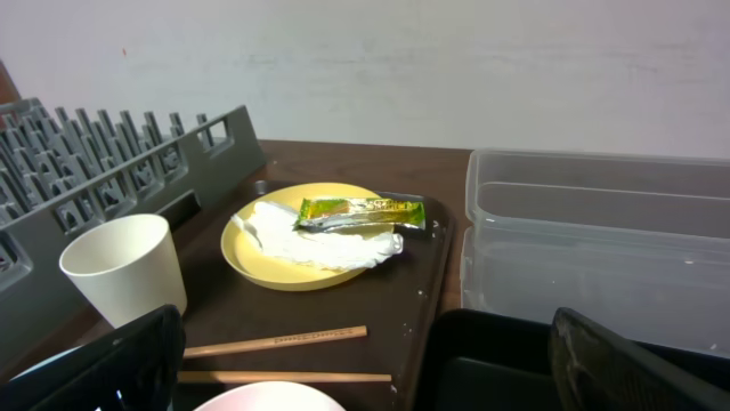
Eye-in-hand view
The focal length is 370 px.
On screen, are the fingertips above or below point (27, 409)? Above.
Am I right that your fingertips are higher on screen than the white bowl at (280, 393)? Yes.
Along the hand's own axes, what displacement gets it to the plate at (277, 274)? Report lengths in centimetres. Left 8.3 cm; down 14.1 cm; forward 22.8 cm.
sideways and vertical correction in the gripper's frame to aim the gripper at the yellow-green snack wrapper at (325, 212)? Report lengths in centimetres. Left 4.0 cm; down 9.9 cm.
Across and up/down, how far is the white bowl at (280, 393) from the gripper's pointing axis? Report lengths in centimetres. Left 5.2 cm; down 13.2 cm.
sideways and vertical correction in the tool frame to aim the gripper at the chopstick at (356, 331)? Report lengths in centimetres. Left 0.5 cm; down 14.4 cm.
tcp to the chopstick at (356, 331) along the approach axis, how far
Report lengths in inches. 6.1 in.
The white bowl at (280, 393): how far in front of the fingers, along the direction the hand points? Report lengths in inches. 3.5 in.
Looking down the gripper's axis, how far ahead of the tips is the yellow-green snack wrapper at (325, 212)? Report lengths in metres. 0.277 m.
